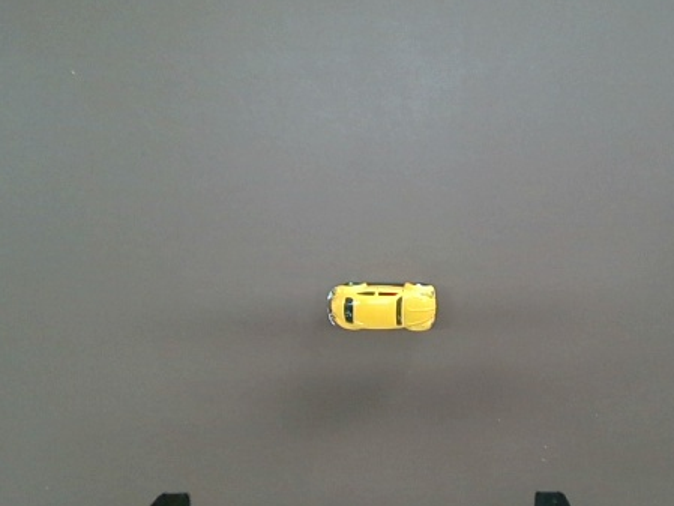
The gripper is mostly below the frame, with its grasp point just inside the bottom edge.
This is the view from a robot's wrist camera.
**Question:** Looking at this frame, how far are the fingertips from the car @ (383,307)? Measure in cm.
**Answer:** ~40.9 centimeters

